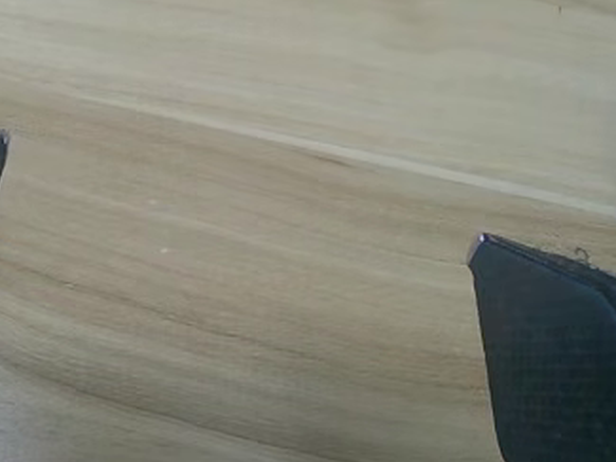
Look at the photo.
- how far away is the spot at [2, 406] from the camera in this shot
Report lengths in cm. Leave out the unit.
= 16.3
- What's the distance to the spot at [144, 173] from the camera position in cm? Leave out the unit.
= 19.1
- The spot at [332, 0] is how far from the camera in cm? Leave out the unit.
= 22.6
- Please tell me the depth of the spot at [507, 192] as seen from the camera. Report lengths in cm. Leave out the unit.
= 20.3
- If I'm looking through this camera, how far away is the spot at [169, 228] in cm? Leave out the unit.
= 18.5
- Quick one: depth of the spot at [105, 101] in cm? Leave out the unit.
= 20.0
